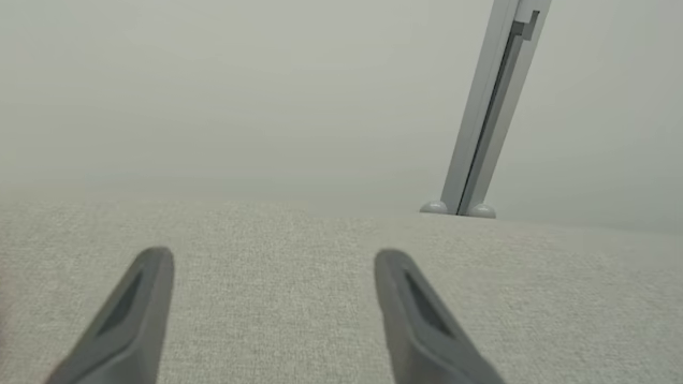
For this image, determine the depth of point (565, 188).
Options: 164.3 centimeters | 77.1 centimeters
77.1 centimeters
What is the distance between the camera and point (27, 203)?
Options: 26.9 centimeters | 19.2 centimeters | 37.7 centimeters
37.7 centimeters
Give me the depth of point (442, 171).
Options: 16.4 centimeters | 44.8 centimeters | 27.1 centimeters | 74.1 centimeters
74.1 centimeters
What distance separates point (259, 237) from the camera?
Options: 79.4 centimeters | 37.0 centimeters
37.0 centimeters
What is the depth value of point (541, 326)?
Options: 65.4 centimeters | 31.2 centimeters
31.2 centimeters
